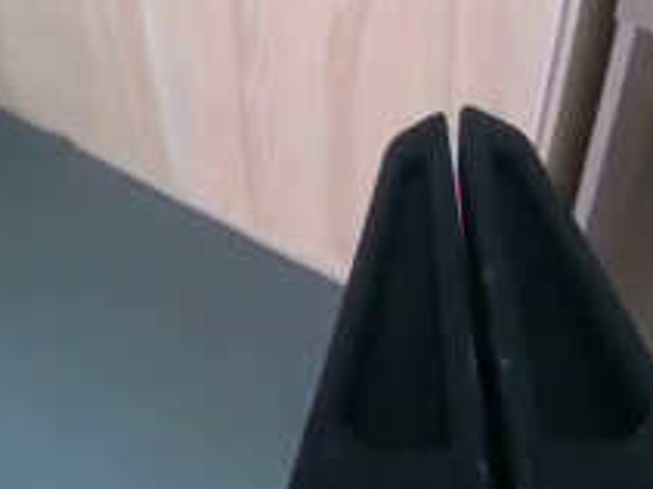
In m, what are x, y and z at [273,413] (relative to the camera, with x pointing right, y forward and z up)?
(-0.054, 1.054, -0.173)

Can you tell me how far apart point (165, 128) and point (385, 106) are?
29.8 cm

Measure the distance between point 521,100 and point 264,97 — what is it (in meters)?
0.268

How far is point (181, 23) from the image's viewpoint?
937 millimetres

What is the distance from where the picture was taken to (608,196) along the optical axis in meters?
0.925

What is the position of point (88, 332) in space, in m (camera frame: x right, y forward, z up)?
(-0.258, 1.108, -0.095)

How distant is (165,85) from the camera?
1.017m

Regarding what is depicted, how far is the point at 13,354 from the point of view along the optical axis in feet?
3.588

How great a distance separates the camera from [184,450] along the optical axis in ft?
3.378

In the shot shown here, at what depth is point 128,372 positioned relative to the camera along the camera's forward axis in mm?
1078

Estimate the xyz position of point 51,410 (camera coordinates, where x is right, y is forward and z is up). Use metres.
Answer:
(-0.282, 1.055, -0.169)

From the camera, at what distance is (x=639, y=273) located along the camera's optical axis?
1063mm

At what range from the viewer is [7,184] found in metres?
1.223

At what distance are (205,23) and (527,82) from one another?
311 millimetres

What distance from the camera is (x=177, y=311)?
1.121 metres
